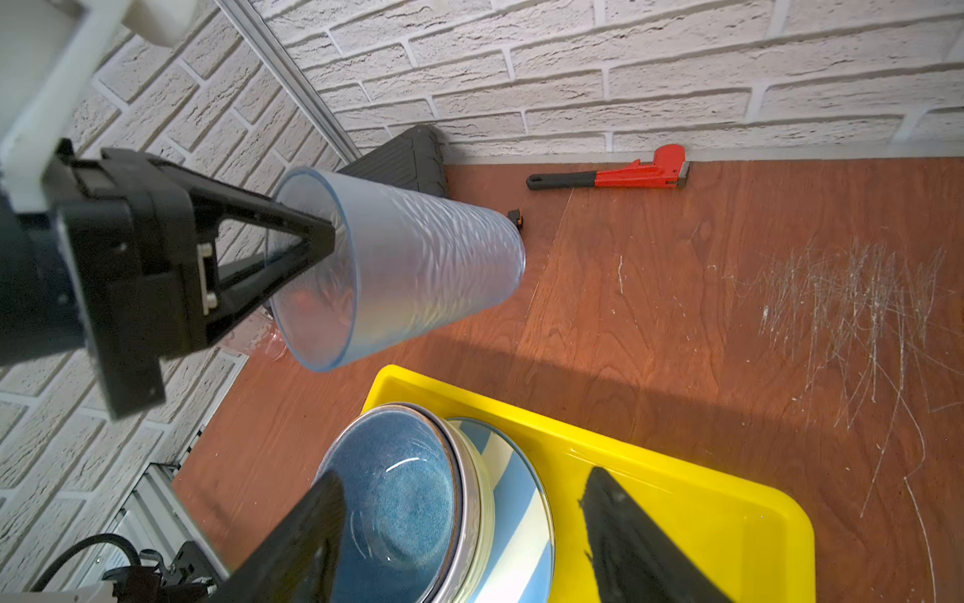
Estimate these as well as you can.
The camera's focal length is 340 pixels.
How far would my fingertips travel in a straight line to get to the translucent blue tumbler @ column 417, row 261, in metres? The gap is 0.089 metres.
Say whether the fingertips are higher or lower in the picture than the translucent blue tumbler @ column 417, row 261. In the picture, the fingertips appear lower than the translucent blue tumbler @ column 417, row 261.
